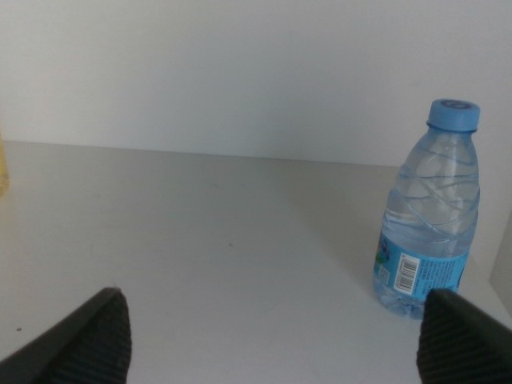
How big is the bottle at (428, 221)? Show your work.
Physical size: about 16.4 cm
Opposite edges: (405, 316), (459, 100)
Apparent size = sqrt((459 - 405)^2 + (316 - 100)^2) = 223 px
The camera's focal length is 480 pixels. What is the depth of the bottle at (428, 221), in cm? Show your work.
Distance = focal length * physical size / apparent size = 480 * 16.4 / 223 = 35.3 cm
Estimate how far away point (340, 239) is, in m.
0.480
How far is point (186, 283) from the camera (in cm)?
40.1
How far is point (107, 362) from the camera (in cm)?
10.1
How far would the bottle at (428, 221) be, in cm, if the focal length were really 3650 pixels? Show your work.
Distance = focal length * physical size / apparent size = 3650 * 16.4 / 223 = 268.4 cm
